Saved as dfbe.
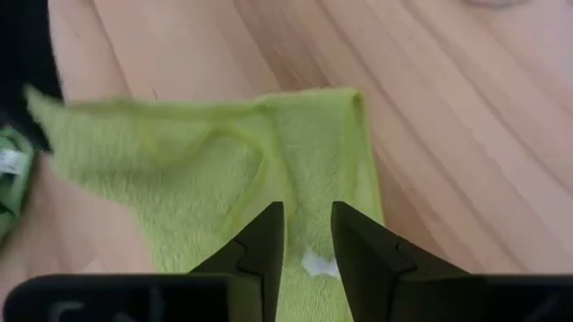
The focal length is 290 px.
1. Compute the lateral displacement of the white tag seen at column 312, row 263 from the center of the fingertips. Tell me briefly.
About 6 millimeters to the right, I think.
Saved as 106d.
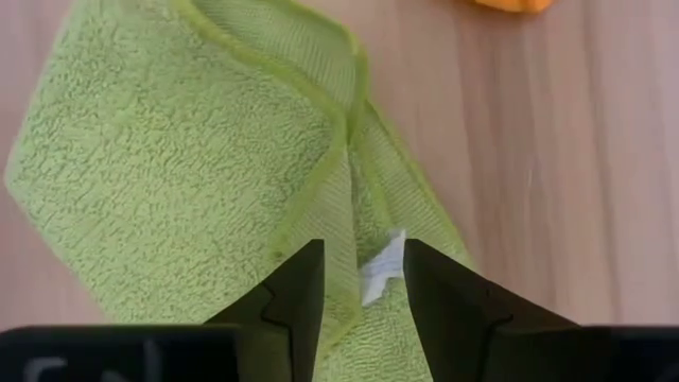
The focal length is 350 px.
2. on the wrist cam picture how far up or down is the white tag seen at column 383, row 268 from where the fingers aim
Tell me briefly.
22 millimeters down in the wrist view.
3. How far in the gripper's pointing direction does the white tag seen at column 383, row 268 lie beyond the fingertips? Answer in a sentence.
It's 24 millimeters.
